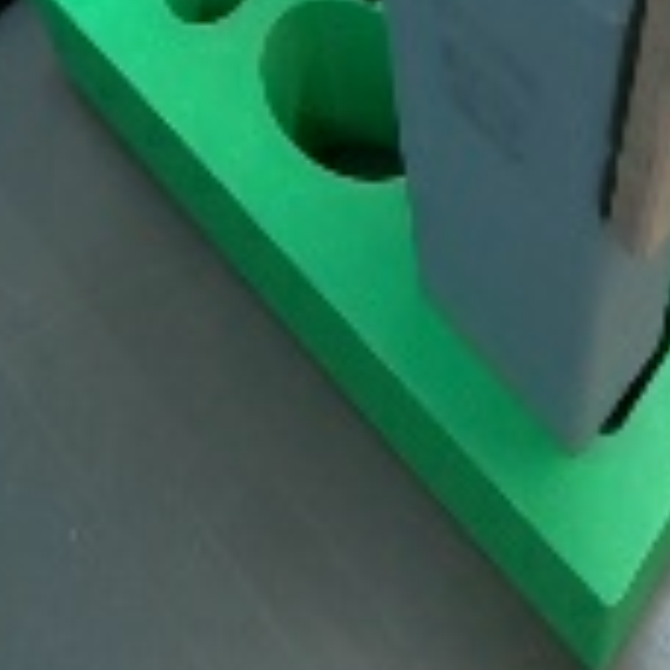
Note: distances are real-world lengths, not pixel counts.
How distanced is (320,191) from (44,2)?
0.111 metres

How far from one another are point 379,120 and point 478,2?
152 millimetres

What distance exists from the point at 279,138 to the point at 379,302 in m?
0.046

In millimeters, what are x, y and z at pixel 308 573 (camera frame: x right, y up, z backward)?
(-6, -47, -249)

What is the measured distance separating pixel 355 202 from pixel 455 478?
0.056 m

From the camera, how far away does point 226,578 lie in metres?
0.253

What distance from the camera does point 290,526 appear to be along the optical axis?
0.255 metres

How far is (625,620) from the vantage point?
20.7cm

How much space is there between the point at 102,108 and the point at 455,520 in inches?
6.10

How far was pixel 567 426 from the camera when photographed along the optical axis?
0.607ft

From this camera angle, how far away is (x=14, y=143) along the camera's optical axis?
0.323m

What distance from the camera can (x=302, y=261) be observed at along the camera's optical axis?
0.735 feet

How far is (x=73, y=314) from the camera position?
293 millimetres

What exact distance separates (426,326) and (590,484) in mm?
46

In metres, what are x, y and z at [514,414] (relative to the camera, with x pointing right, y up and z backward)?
(0.039, -0.013, -0.199)

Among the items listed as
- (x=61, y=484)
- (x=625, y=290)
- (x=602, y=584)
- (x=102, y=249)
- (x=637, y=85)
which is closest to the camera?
(x=637, y=85)

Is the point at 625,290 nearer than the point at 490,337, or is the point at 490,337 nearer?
the point at 625,290

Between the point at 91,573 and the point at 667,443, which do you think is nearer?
the point at 667,443

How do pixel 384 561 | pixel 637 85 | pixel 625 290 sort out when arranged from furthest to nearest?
pixel 384 561
pixel 625 290
pixel 637 85

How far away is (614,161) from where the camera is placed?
128 mm

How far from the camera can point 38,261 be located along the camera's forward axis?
0.303 m

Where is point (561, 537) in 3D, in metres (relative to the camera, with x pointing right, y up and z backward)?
(0.047, -0.031, -0.188)

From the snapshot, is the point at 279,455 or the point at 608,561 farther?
the point at 279,455
